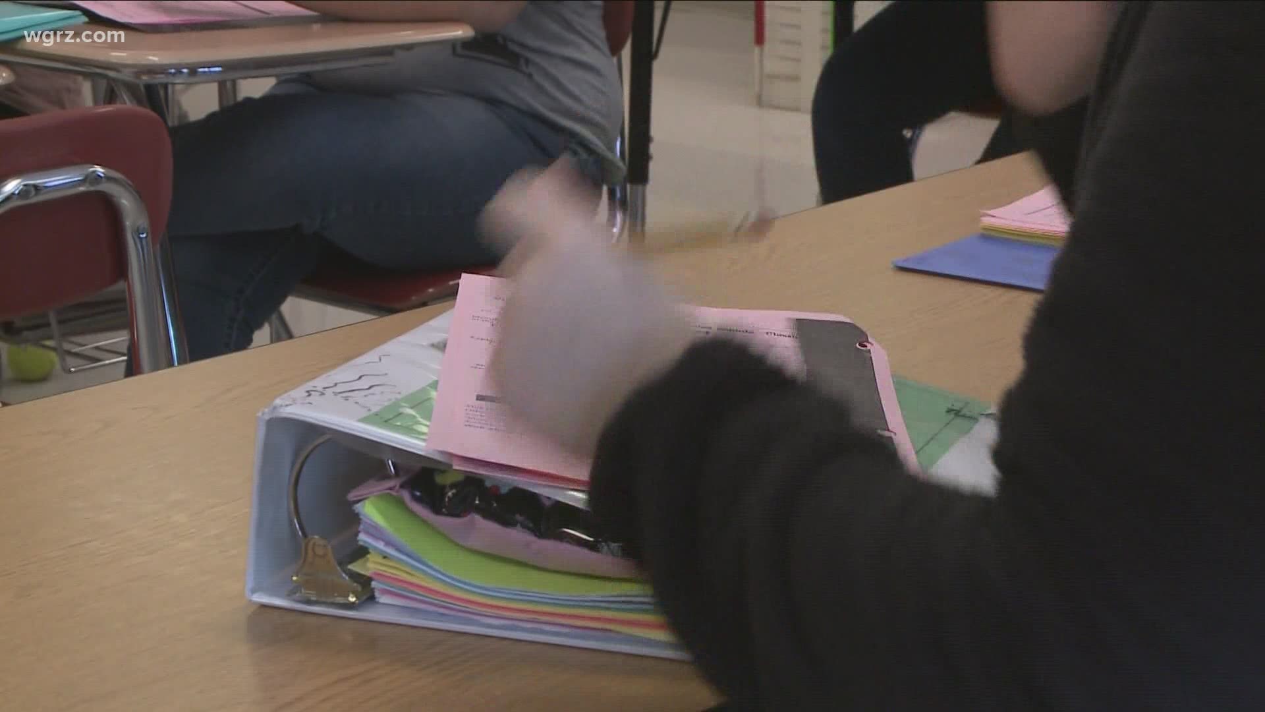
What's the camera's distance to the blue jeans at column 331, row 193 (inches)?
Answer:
73.6
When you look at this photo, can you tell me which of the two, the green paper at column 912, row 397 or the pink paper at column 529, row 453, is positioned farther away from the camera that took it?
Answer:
green paper
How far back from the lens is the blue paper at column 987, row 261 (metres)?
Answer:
1.374
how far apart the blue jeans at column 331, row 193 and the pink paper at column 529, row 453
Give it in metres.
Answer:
1.032
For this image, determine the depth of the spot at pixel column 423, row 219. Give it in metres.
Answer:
1.905
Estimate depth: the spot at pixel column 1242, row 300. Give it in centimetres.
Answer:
64.1
